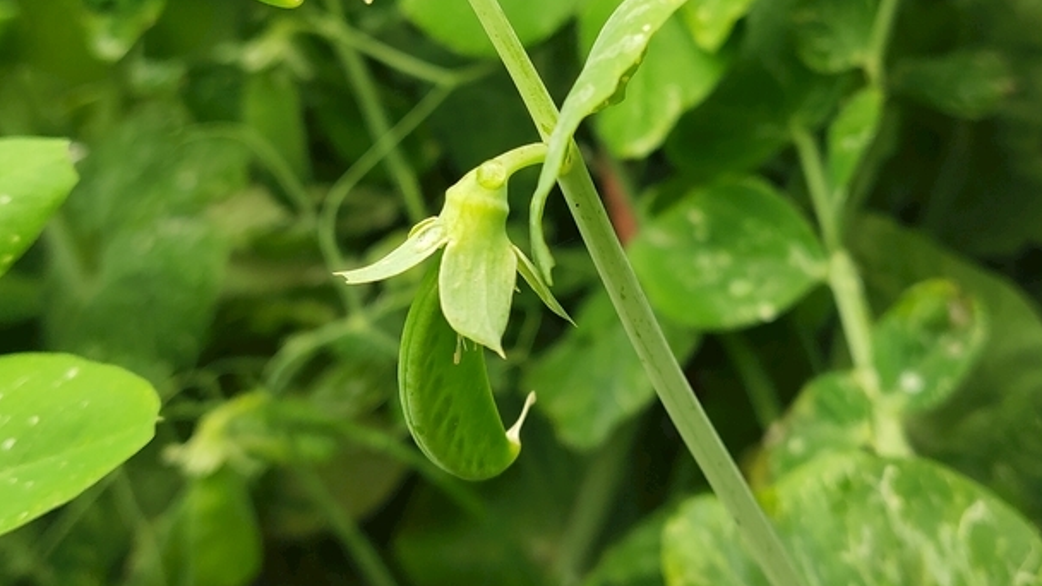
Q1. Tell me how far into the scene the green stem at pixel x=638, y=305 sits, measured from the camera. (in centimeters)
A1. It's roughly 14.1 cm from the lens.

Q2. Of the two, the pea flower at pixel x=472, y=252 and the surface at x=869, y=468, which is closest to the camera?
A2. The pea flower at pixel x=472, y=252, it seems.

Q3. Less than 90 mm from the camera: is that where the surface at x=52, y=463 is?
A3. no

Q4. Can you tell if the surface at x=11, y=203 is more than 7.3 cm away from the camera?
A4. yes

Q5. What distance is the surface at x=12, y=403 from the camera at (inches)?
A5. 6.7 in or so.

